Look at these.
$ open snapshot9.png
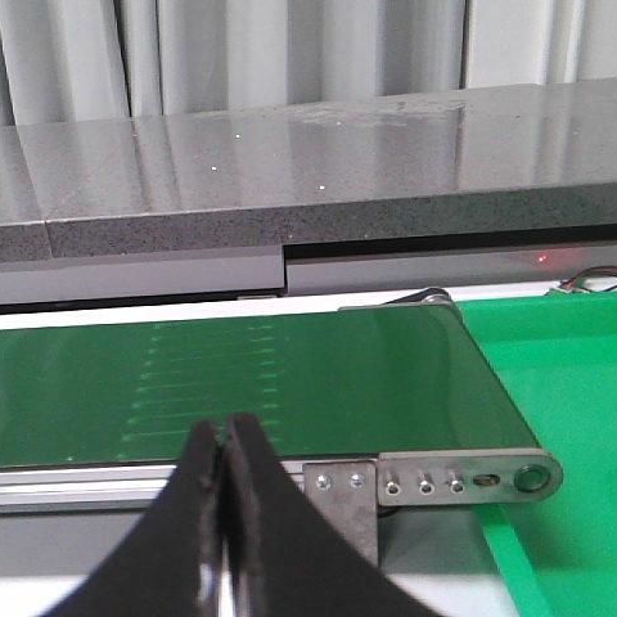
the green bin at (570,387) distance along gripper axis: 280 mm.
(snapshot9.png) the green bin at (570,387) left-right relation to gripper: Right.
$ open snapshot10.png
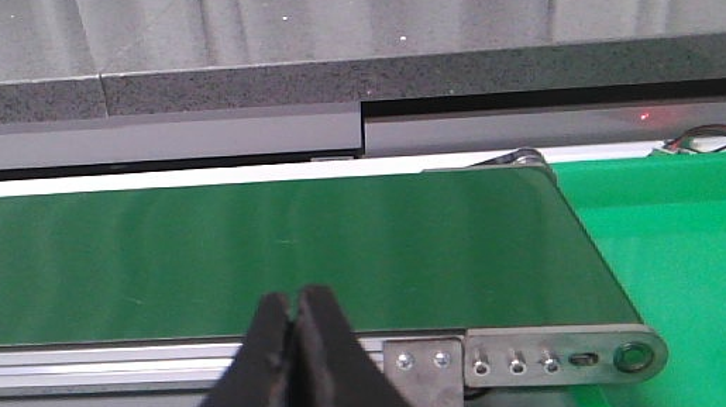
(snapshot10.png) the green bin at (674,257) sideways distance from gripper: Right: 237 mm.
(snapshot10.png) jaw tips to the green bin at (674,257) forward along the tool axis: 281 mm.
